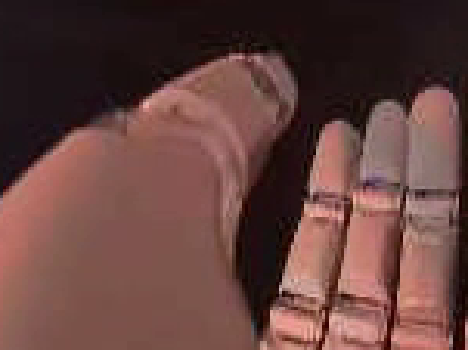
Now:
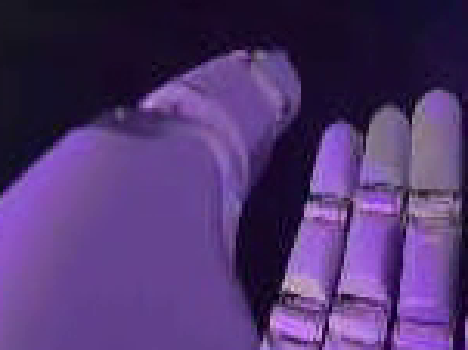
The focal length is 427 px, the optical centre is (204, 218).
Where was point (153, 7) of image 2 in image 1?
[154, 5]
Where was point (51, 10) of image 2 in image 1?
[52, 12]
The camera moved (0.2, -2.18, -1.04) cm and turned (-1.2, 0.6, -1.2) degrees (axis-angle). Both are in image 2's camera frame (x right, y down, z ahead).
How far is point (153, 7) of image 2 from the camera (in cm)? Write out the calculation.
Match in image 1: (154, 5)
Lens distortion: too large to triangulate
Estimated depth ≈ 83.2 cm
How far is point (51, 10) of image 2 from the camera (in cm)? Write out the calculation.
Match in image 1: (52, 12)
Lens distortion: too large to triangulate
Estimated depth ≈ 91.5 cm
